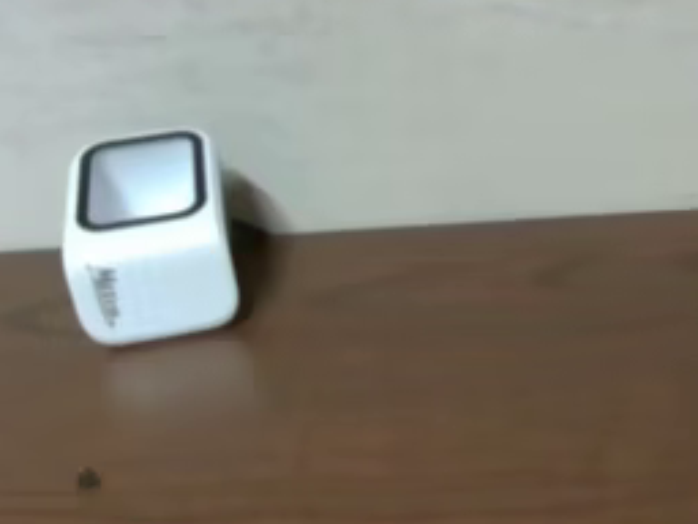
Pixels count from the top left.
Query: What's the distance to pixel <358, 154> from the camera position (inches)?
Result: 23.4 in
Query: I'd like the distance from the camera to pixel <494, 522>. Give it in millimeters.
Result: 335 mm
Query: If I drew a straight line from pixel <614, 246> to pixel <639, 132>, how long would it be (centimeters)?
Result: 7.7 cm
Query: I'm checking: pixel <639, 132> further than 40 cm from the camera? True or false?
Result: true
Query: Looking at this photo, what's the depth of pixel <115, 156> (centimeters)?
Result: 55.9 cm
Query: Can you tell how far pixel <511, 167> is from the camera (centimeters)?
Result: 57.7 cm
